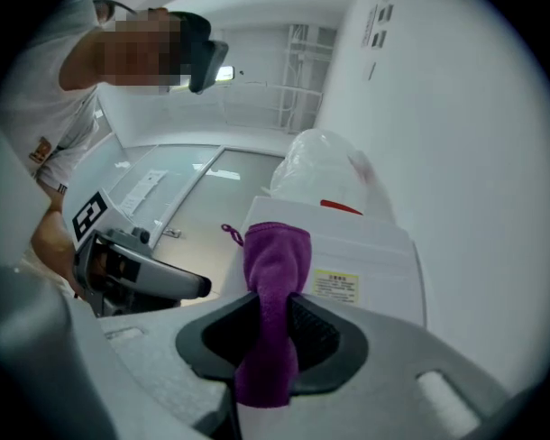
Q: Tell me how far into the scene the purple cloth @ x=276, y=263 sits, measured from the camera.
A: Approx. 0.105 m.
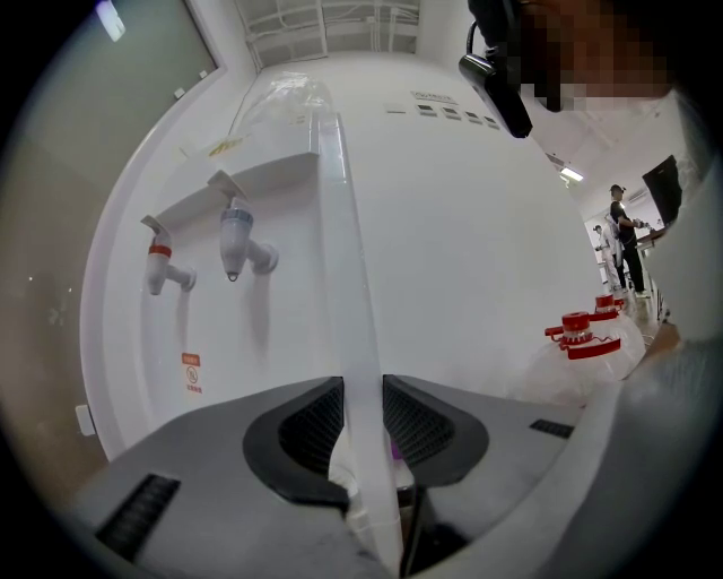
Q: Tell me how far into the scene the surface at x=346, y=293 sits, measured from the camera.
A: Approx. 0.115 m.
